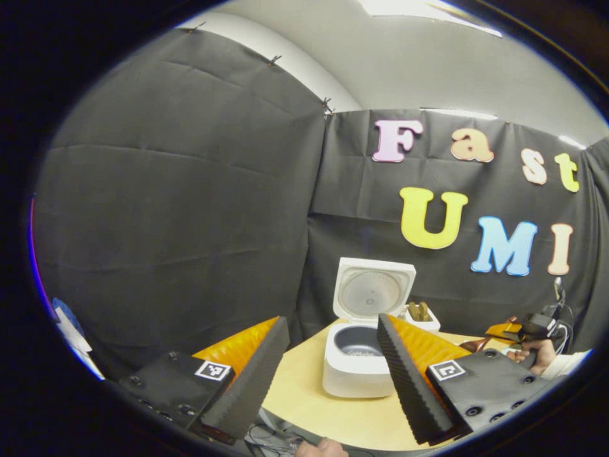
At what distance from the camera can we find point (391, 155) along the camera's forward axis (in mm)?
1062

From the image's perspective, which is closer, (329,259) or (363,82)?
(329,259)

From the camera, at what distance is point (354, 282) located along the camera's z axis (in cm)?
63.2

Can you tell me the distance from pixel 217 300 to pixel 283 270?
1.441 ft

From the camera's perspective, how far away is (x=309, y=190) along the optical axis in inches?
49.34

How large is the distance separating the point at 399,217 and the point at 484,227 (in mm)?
481

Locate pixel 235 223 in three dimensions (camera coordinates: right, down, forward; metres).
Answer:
(-0.309, -0.025, 0.870)

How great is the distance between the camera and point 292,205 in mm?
1149

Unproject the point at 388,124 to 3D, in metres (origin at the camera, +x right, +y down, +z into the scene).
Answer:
(0.521, -0.779, 1.080)

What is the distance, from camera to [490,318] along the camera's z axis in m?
0.637

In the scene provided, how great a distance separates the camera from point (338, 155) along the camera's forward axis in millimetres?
1255

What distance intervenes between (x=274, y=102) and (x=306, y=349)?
53.61 inches

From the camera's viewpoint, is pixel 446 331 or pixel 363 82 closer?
pixel 446 331

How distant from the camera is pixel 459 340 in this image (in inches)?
24.40

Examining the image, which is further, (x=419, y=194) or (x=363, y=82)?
(x=363, y=82)

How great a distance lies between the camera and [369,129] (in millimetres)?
1158

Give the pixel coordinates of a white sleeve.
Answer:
(567, 363)

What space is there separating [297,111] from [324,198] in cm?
66.9
